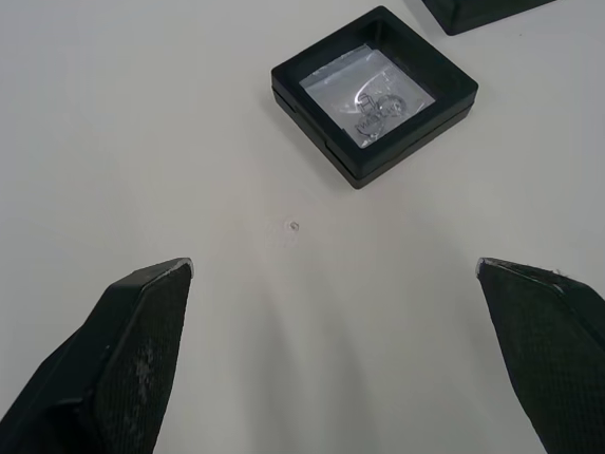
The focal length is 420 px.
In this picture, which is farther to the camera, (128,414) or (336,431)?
(336,431)

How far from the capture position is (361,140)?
19.2cm

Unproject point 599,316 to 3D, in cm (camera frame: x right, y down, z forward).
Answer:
(4.8, 1.4, 6.6)

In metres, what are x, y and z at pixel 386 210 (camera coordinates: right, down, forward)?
(0.037, -0.007, 0.183)

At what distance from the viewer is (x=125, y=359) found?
0.203 ft

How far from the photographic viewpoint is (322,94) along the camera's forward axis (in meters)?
0.205

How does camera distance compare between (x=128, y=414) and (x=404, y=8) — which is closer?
(x=128, y=414)

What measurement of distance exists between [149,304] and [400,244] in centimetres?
12.2

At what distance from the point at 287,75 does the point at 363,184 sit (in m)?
0.065

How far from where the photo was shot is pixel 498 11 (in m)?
0.215

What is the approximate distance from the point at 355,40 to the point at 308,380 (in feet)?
0.526

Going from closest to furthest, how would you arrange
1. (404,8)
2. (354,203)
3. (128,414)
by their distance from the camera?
(128,414), (354,203), (404,8)

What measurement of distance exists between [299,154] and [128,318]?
5.73 inches

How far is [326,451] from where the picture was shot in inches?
5.65

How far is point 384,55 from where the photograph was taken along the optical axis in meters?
0.208

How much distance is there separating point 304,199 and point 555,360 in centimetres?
13.0

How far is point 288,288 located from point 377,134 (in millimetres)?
81

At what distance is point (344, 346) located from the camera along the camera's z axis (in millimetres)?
158

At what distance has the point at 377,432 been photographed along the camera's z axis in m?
0.143

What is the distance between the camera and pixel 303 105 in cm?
19.0

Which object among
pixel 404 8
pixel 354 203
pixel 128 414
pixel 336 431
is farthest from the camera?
pixel 404 8

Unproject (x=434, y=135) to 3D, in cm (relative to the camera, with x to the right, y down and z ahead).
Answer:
(6.1, -4.2, 19.4)

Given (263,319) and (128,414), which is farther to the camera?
(263,319)
